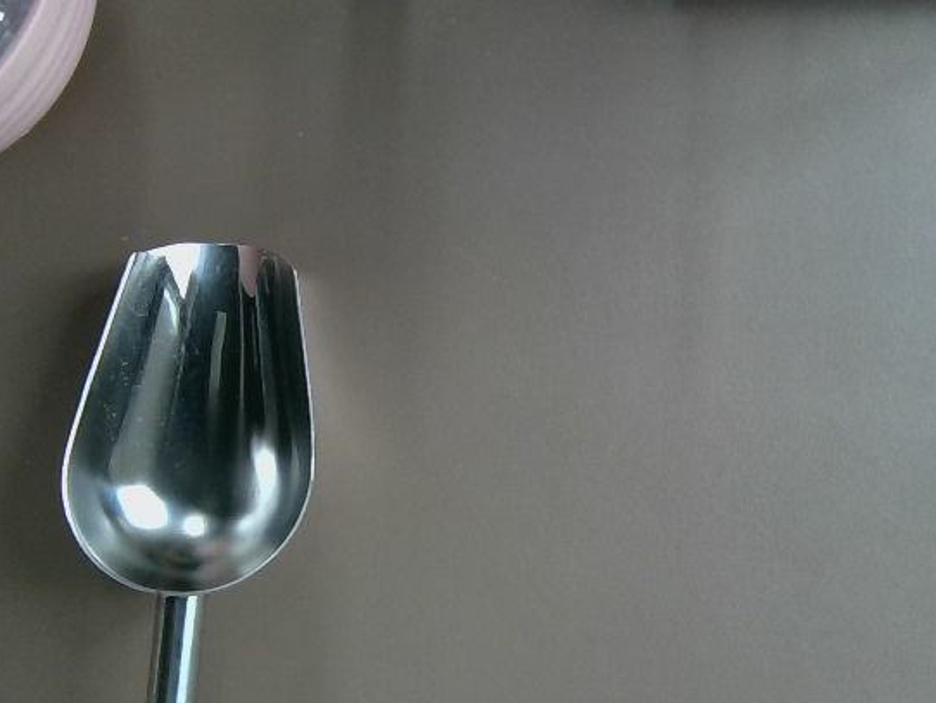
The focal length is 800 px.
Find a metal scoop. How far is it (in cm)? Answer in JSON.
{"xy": [187, 465], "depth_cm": 33.4}
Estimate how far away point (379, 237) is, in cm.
35.5
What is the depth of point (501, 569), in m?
0.357
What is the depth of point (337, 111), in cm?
35.4
